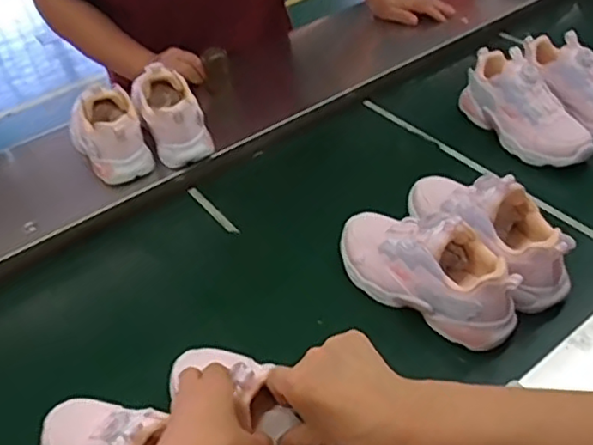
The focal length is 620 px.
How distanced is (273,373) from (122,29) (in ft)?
2.437

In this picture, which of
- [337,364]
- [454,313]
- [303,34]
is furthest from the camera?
[303,34]

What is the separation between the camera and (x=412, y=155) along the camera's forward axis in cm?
89.1

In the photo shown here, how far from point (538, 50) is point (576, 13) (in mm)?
496

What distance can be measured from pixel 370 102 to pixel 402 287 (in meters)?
0.413

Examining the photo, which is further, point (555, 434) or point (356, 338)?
point (356, 338)

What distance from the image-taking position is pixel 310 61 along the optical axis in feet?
4.233

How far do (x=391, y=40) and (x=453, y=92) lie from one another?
0.975 feet

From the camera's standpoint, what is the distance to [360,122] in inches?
37.44

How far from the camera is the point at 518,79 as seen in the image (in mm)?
802

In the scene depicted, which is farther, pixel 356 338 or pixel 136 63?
pixel 136 63

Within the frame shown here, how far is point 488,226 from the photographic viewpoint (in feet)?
2.035

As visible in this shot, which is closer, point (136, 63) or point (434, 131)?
point (434, 131)

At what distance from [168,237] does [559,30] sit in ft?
3.161

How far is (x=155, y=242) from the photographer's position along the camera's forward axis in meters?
0.888

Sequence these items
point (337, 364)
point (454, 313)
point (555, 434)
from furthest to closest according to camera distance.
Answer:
point (454, 313), point (337, 364), point (555, 434)

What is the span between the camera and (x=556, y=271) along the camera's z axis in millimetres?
597

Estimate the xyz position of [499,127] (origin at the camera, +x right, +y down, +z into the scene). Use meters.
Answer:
(0.283, -0.132, 0.839)

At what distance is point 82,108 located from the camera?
0.821 meters

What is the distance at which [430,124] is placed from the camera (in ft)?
2.950

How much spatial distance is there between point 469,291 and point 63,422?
1.263ft

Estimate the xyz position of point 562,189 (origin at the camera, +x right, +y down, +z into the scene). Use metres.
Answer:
(0.368, -0.046, 0.836)

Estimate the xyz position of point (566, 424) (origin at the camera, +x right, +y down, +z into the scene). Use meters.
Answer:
(0.161, 0.120, 0.366)
